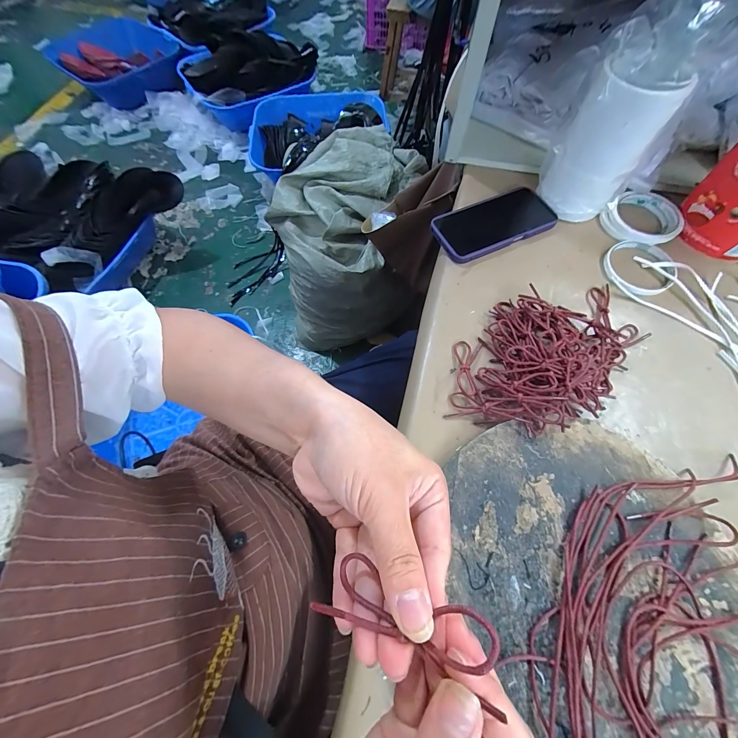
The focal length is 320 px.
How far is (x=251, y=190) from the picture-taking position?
133.2cm

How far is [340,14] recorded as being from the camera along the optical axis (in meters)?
1.645

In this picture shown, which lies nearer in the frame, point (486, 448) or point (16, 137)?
point (486, 448)

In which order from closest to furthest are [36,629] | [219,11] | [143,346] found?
[36,629] < [143,346] < [219,11]

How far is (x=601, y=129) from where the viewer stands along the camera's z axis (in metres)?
0.344

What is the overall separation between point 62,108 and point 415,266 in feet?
5.109

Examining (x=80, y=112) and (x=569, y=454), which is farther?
(x=80, y=112)

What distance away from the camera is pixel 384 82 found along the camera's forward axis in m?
1.361

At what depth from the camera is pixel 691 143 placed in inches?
17.19

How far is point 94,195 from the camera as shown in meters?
0.968

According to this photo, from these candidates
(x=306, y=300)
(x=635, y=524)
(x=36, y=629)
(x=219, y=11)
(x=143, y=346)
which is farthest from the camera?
(x=219, y=11)

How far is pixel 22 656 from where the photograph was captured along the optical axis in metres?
0.139

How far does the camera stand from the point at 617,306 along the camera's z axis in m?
0.375

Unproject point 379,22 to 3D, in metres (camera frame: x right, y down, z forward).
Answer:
(0.053, -1.698, 1.550)

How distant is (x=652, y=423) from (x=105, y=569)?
46.6 cm

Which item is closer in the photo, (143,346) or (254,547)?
(143,346)

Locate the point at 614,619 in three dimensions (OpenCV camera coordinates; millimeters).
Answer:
(196, 199, 252)

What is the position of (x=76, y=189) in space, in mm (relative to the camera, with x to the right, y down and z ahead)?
(-877, -539, 949)

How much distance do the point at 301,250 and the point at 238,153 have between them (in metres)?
0.949

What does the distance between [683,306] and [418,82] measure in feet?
3.149

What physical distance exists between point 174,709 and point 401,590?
0.171 m

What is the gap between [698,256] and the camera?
40.0 centimetres

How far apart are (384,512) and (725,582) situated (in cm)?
32.5
